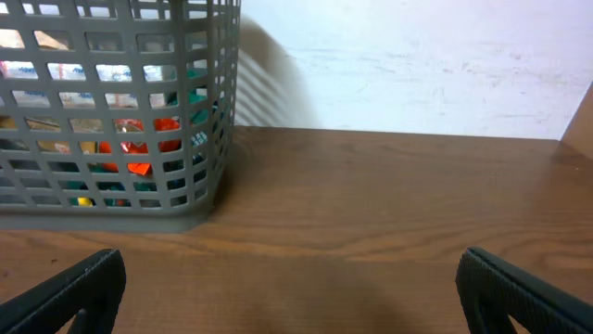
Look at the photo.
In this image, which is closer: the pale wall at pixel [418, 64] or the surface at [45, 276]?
the surface at [45, 276]
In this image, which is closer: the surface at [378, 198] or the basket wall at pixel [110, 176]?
the basket wall at pixel [110, 176]
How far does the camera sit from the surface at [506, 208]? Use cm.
41.8cm
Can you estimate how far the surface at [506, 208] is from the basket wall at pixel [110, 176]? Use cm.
49.3cm
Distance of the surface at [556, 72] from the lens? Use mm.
560mm
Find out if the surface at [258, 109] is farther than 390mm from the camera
yes
